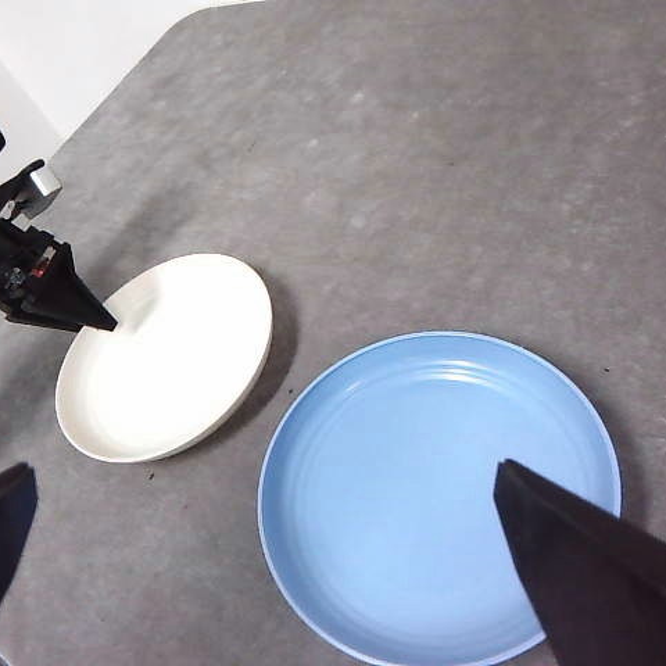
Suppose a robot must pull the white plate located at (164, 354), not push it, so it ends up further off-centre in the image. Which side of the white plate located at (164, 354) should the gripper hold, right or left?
Left
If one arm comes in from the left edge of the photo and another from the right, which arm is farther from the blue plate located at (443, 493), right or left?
Left
